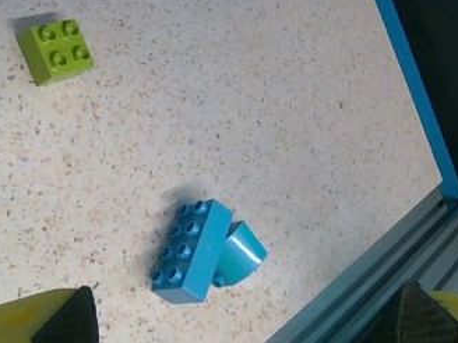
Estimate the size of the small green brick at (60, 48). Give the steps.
Real size: about 3.6 cm
Opposite edges: (26, 63), (83, 39)
Size in pixels = sqrt((83 - 26)^2 + (63 - 39)^2) = 62 px
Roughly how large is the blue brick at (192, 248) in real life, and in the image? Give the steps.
Real size: about 6.7 cm
Opposite edges: (172, 301), (212, 200)
Size in pixels = sqrt((212 - 172)^2 + (301 - 200)^2) = 109 px
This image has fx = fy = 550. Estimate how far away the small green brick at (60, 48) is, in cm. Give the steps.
Depth = focal length * real size / size in pixels = 550 * 3.6 / 62 = 31.9 cm
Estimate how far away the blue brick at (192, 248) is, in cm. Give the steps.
Depth = focal length * real size / size in pixels = 550 * 6.7 / 109 = 33.8 cm
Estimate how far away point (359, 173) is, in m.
0.542
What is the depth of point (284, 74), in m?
0.498
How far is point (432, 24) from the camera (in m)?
0.701
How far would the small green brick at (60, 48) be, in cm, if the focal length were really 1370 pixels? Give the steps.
Depth = focal length * real size / size in pixels = 1370 * 3.6 / 62 = 79.5 cm
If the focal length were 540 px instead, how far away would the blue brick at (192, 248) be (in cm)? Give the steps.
Depth = focal length * real size / size in pixels = 540 * 6.7 / 109 = 33.2 cm
